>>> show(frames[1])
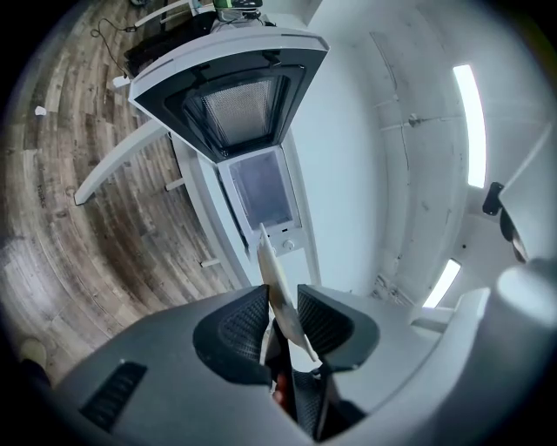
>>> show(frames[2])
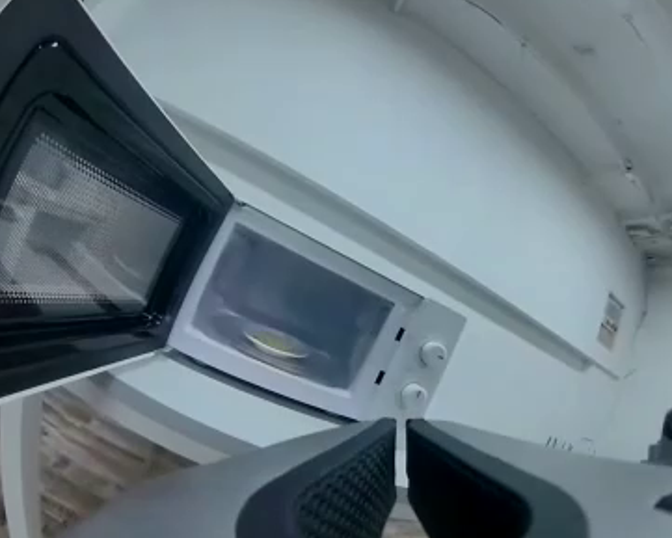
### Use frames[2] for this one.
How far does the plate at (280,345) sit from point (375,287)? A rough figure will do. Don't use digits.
Seventeen centimetres

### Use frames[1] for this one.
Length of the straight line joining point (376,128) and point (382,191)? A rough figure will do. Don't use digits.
One hundred five centimetres

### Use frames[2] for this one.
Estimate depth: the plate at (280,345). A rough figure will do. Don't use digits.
Forty-three centimetres

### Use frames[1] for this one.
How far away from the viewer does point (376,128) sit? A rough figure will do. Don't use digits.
One hundred fifty-five centimetres

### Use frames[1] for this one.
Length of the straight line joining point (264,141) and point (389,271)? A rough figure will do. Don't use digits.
Three hundred thirty-eight centimetres

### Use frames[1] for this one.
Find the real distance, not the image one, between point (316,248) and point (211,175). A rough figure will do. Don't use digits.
One hundred eighty-eight centimetres

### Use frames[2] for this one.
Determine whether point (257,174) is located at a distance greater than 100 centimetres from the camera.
Yes

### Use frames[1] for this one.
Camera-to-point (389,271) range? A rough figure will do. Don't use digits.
Two hundred thirty-one centimetres

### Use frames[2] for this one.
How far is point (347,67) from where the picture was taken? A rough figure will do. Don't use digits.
One hundred sixty-three centimetres

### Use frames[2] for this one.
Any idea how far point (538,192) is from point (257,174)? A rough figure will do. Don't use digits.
Two hundred five centimetres

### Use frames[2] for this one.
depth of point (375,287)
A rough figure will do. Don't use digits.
Forty-four centimetres

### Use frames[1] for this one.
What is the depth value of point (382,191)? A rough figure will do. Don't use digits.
One hundred ninety-three centimetres

